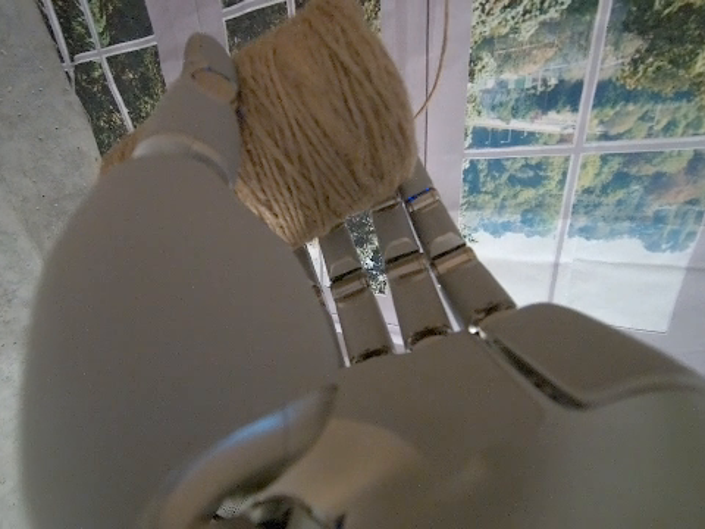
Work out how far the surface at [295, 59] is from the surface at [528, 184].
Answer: Around 16 in.
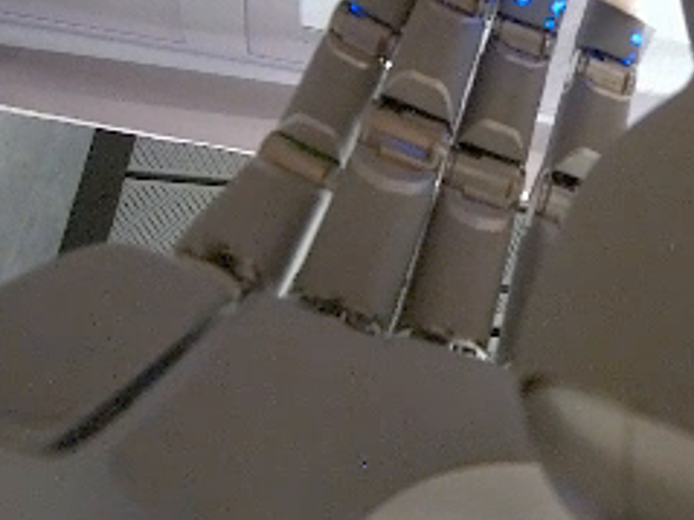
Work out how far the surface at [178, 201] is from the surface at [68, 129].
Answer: Around 9 in.
